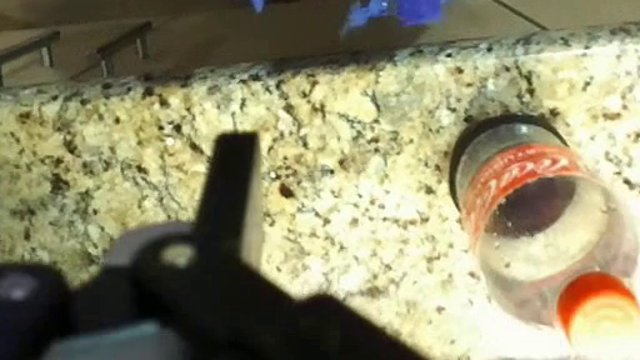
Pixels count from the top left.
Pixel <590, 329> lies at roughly 324 mm from the camera.
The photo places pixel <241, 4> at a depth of 1354 mm.
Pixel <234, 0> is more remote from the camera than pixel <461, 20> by 748 mm.
